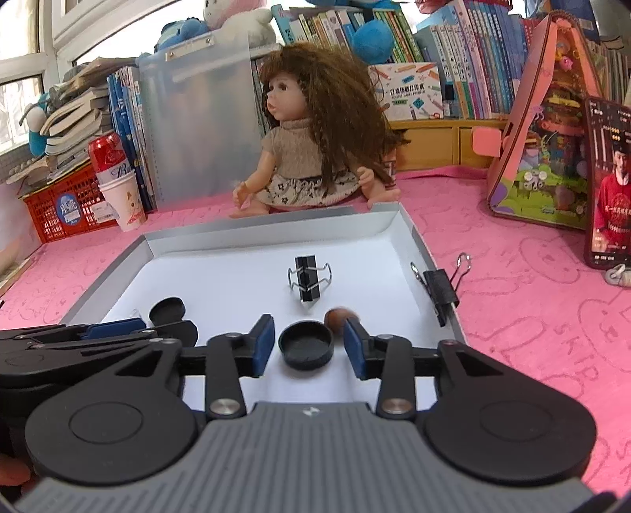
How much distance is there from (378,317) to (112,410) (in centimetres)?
17.7

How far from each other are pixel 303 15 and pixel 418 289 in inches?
19.58

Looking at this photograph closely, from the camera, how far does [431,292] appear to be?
0.545 ft

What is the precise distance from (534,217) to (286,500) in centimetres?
36.1

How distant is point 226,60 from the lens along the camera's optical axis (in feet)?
1.336

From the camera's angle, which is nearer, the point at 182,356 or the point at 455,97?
the point at 182,356

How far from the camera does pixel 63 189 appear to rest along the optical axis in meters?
0.484

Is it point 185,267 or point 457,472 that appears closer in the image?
point 457,472

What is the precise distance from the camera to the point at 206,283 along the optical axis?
268mm

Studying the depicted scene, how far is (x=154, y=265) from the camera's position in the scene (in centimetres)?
31.0

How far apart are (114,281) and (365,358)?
286 mm

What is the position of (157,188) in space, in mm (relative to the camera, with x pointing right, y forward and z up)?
(-286, 484, 115)

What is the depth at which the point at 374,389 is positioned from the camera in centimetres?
15.0

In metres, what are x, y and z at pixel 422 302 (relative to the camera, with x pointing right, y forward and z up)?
(0.078, 0.195, -0.037)

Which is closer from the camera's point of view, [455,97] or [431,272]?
[431,272]

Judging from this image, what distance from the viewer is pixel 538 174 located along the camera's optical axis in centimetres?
24.9

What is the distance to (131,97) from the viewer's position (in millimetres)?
419

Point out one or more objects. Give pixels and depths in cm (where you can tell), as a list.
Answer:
- hollow cap [306, 349]: 17.7 cm
- brown nut [340, 317]
